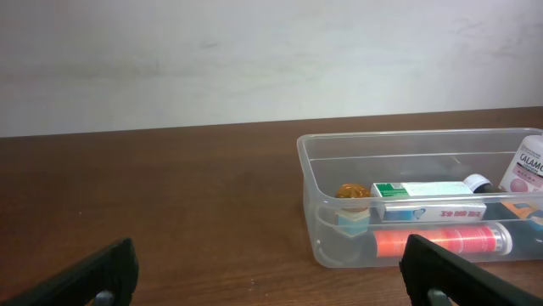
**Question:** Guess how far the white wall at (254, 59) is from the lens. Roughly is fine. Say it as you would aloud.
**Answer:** Five hundred sixty-seven millimetres

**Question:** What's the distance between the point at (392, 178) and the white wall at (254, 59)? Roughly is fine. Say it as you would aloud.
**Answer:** Three hundred fifty-eight millimetres

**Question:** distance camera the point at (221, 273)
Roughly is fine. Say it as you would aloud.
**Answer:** Two hundred eighty-four millimetres

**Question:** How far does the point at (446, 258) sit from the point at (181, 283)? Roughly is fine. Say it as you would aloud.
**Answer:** Two hundred sixty-three millimetres

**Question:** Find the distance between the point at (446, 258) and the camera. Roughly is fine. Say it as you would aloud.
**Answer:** Seventy-four millimetres

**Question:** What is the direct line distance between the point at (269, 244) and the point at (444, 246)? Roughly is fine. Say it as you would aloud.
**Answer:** One hundred eighty-four millimetres

